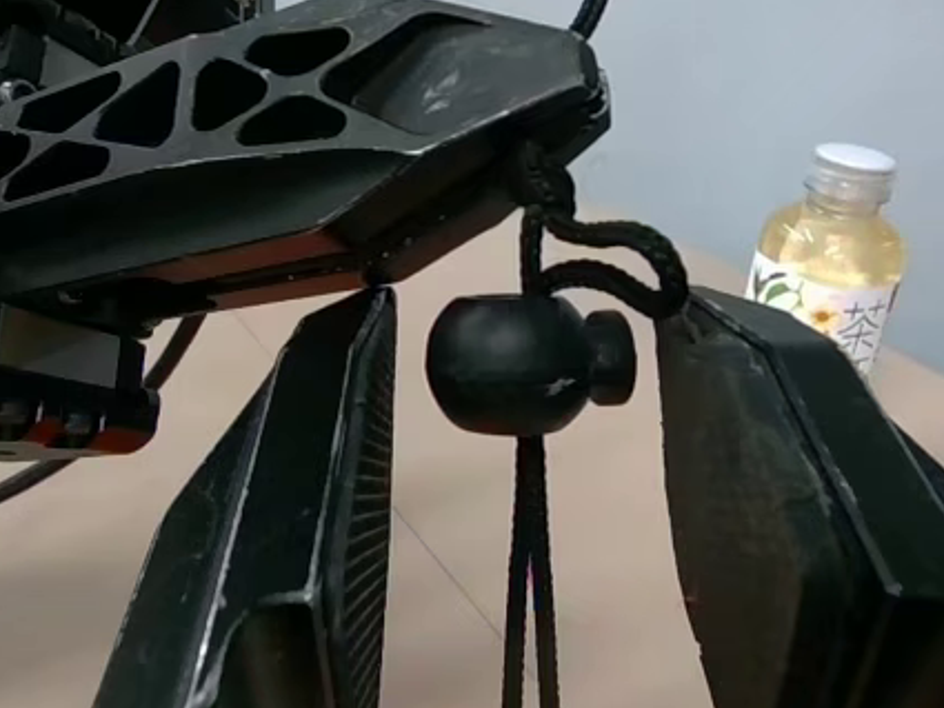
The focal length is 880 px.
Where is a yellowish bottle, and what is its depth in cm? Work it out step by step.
Position in the image: (827, 265)
Edges: (765, 229), (902, 272)
Size in the image = √((902 - 765)² + (272 - 229)²) = 144 px
Actual size ≈ 6.4 cm
Depth = focal length · actual size / size in the image = 880 · 6.4 / 144 = 39.1 cm
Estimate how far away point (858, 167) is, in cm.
39.9
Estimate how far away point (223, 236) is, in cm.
9.0
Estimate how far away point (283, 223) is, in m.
0.087
